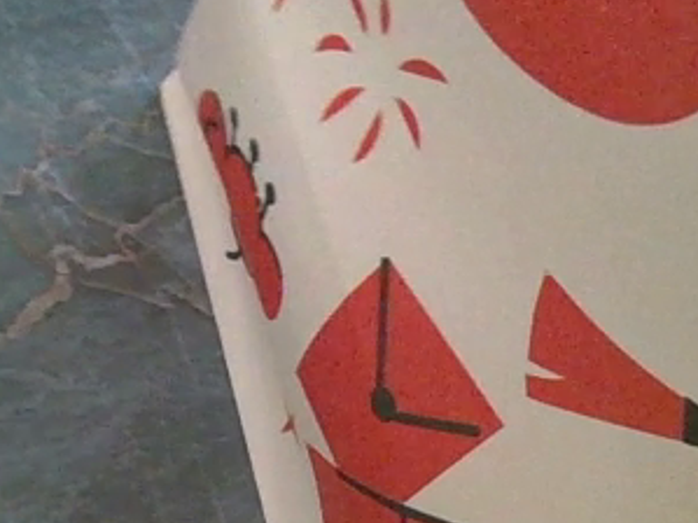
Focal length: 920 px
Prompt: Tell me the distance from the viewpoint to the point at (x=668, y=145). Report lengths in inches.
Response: about 3.2 inches

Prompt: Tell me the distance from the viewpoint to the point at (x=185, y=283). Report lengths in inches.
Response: about 6.5 inches

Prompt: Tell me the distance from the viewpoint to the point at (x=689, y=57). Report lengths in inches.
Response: about 3.1 inches

